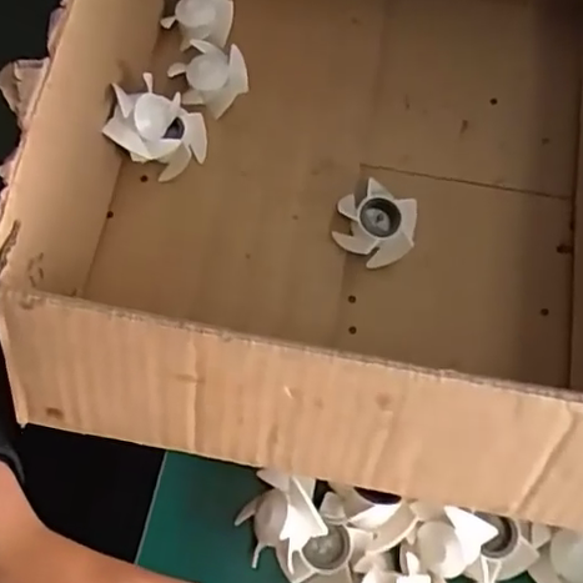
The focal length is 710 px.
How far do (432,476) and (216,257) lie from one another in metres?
0.167

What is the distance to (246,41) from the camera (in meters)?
0.426

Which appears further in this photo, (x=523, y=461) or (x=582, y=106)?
(x=582, y=106)

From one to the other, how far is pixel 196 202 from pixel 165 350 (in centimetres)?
14.7

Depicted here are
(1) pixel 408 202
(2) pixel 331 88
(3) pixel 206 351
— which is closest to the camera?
(3) pixel 206 351

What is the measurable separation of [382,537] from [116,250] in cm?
20.5

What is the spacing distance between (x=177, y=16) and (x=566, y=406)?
0.308 m

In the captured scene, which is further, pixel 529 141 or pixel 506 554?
pixel 529 141

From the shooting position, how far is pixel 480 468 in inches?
11.07

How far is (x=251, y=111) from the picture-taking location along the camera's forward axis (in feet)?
1.358

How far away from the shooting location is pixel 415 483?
29.9 cm

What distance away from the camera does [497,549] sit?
347 mm

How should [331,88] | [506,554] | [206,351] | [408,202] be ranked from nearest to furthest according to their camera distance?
[206,351], [506,554], [408,202], [331,88]

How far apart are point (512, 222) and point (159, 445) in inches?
9.09

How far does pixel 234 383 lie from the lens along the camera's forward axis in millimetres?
272

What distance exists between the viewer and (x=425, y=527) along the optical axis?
33.7cm

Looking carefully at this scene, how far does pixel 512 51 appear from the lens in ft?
1.427

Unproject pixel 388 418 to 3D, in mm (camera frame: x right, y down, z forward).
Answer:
(36, 47, 271)

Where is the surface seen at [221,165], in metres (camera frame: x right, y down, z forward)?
(-0.040, -0.072, 0.397)

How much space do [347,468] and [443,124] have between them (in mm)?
225

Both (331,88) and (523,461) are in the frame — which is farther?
(331,88)

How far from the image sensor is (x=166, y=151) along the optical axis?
379mm

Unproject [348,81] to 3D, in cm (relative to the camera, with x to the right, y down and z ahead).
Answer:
(3.4, -12.7, 42.3)
